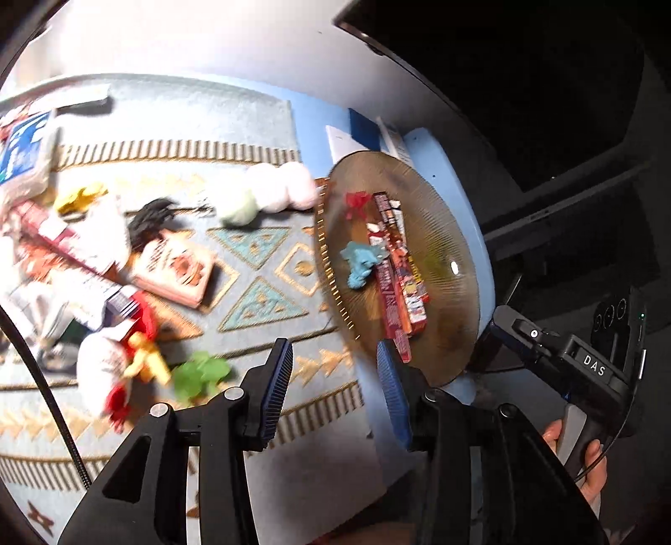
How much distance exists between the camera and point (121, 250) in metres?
0.14

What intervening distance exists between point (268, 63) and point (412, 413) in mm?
425

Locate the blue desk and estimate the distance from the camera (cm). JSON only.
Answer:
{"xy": [461, 201], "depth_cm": 39.7}

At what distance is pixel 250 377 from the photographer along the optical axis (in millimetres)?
89

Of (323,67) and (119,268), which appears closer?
(119,268)

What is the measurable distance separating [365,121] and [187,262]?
42.3 cm

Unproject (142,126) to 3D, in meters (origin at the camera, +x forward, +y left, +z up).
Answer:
(0.175, 0.198, 0.160)

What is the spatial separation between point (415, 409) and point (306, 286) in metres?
0.19

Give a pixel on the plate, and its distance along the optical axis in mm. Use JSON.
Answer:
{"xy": [457, 302], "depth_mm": 324}

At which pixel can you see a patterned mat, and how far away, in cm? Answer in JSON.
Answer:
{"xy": [260, 268], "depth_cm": 22.7}

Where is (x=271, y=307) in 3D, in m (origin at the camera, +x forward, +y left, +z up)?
(0.224, 0.056, -0.023)

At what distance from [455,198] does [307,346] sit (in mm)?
359

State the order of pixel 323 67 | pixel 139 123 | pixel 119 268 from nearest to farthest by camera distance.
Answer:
pixel 119 268, pixel 139 123, pixel 323 67

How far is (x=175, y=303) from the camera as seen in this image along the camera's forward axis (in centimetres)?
17.3

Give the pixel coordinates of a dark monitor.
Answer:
(524, 76)

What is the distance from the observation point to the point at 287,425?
0.20 m

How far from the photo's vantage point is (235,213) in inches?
8.14

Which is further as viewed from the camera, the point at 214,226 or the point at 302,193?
the point at 302,193

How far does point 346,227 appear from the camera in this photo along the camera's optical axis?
291 mm

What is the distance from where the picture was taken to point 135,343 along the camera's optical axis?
11.1 centimetres

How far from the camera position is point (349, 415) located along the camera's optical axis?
0.782ft
